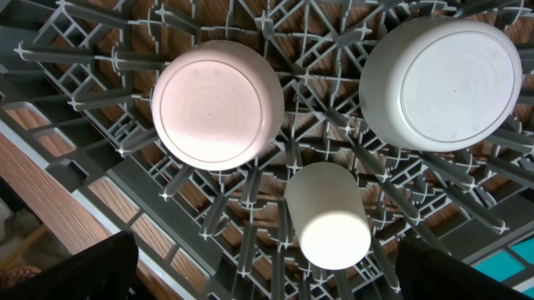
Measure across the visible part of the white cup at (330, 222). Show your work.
Actual size ≈ 10.1 cm
Endpoints: (313, 163), (343, 267)
Size in pixels = √((343 − 313)² + (267 − 163)²) = 108 px
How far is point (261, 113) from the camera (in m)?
0.208
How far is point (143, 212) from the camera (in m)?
0.277
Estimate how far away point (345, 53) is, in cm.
27.3
